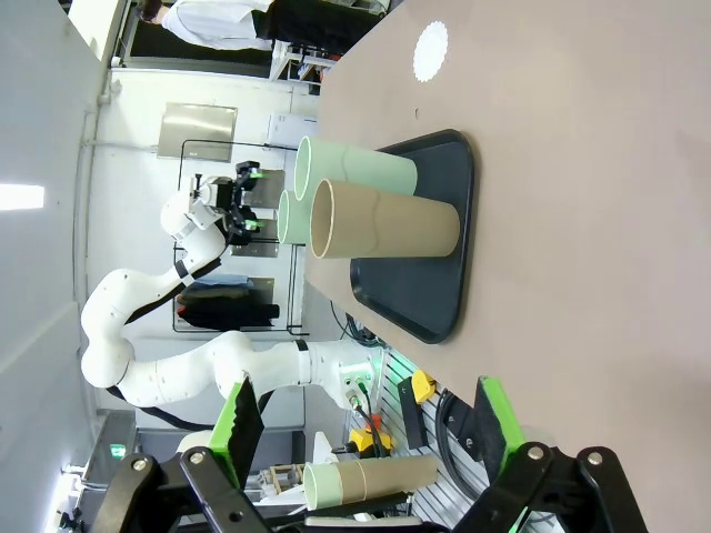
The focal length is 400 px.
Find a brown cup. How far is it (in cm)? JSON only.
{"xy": [383, 233], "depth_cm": 41.3}
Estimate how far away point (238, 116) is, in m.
3.960
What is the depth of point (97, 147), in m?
3.498
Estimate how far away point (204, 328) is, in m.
4.141
